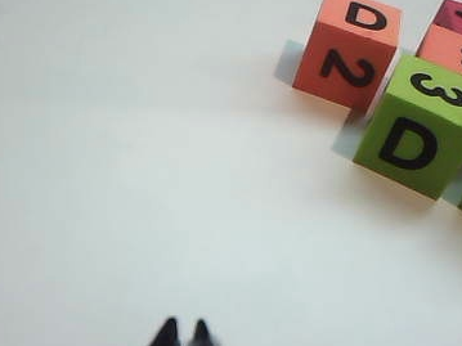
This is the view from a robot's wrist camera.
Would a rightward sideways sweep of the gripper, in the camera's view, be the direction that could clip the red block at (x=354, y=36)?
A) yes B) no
A) yes
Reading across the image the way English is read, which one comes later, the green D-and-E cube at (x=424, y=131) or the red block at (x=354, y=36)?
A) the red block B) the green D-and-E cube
B) the green D-and-E cube
